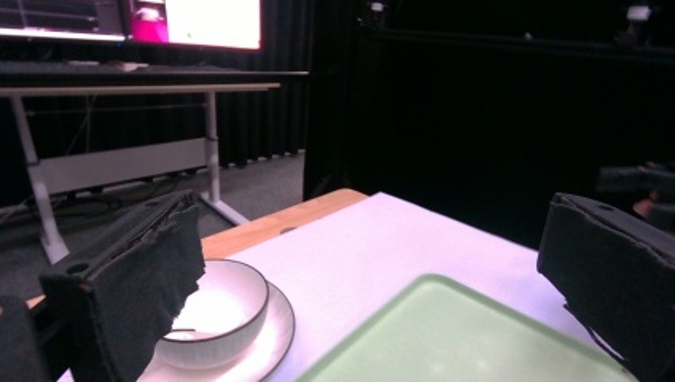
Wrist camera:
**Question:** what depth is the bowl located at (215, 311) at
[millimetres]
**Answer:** Around 351 millimetres.

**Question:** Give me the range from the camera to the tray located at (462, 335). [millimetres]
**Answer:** Close to 398 millimetres.

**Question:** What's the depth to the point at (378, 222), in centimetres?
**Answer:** I'd say 64.6 centimetres.

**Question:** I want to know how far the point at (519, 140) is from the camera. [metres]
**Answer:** The point at (519, 140) sits about 1.177 metres away.

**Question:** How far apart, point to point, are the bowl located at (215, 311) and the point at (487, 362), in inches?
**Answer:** Approximately 11.5 inches.

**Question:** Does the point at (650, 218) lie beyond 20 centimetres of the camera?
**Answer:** yes

